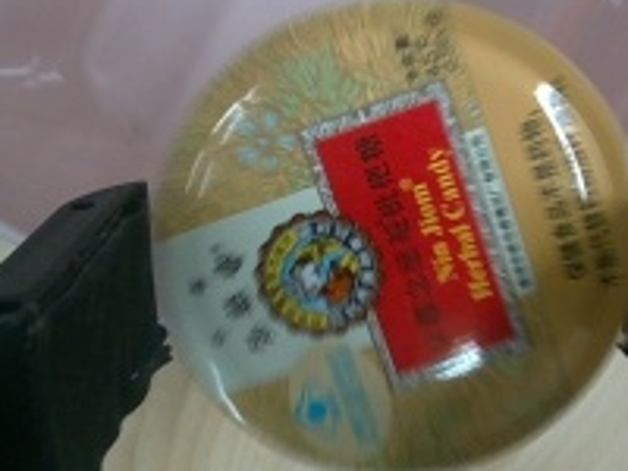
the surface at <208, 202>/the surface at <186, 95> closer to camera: surface at <208, 202>
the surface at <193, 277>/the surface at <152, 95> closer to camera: surface at <193, 277>
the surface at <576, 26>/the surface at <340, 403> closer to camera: surface at <340, 403>
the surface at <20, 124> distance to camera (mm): 190
